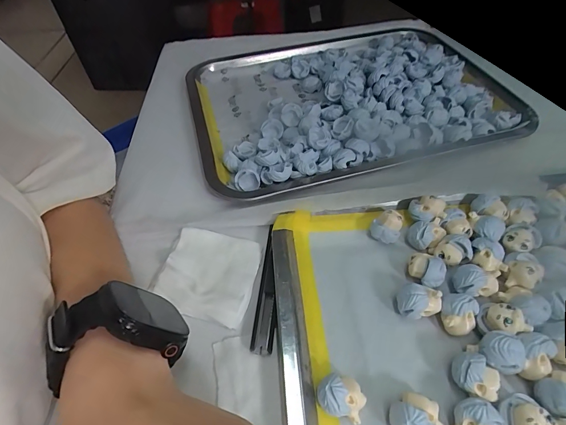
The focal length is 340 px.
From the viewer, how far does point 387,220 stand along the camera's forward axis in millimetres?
276

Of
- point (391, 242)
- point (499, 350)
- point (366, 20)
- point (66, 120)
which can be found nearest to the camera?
point (499, 350)

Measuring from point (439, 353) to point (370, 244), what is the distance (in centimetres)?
9.5

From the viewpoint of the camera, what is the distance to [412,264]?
0.829ft

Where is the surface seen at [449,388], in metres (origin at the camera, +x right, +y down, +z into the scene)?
(0.106, 0.111, 0.213)

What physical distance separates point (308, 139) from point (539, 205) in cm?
21.2

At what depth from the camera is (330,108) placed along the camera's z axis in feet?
1.27

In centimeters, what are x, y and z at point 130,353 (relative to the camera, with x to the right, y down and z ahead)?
(-7.6, 7.0, 16.7)

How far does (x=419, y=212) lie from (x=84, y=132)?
274mm

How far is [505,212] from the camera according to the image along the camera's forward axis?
0.28 metres

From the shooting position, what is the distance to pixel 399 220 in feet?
0.91

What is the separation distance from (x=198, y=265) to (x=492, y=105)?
363 mm

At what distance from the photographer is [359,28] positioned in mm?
596

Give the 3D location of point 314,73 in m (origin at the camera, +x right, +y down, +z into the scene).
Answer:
(0.044, -0.195, 0.475)

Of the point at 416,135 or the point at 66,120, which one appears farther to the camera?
the point at 416,135

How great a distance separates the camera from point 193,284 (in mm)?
261

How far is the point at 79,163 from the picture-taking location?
260mm

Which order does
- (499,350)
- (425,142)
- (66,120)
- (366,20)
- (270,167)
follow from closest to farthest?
(499,350), (66,120), (270,167), (425,142), (366,20)

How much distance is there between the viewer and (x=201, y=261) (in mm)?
275

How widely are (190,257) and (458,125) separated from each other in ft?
1.01

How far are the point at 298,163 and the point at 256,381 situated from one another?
0.18 metres

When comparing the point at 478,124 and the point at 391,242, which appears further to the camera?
the point at 478,124
